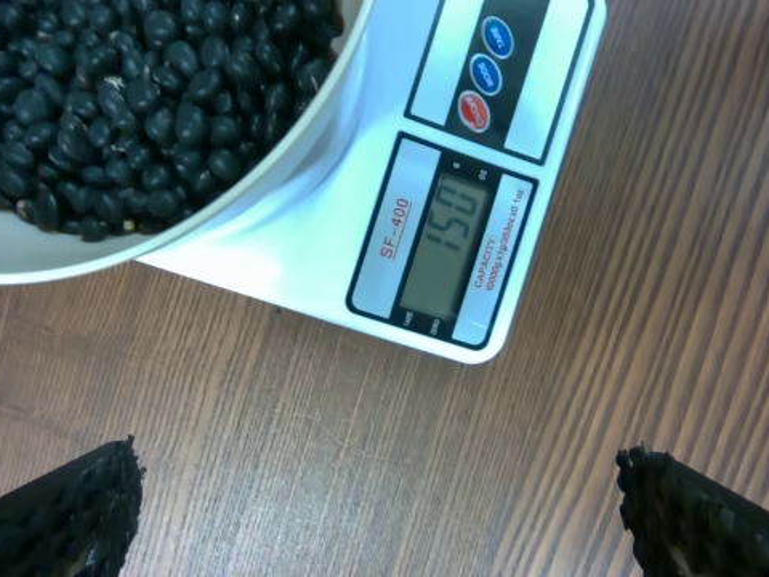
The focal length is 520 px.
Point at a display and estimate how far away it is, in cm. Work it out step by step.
Position in the image: (444, 255)
Edges: (426, 313), (466, 181)
Span in the image = sqrt((466 - 426)^2 + (313 - 181)^2) = 138 px
Actual span ≈ 5.0 cm
Depth = focal length * actual span / span in the image = 520 * 5.0 / 138 = 18.8 cm
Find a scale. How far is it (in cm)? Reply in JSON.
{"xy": [383, 247], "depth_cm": 18.8}
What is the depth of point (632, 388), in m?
0.209
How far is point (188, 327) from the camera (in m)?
0.211
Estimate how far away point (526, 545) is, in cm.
21.0
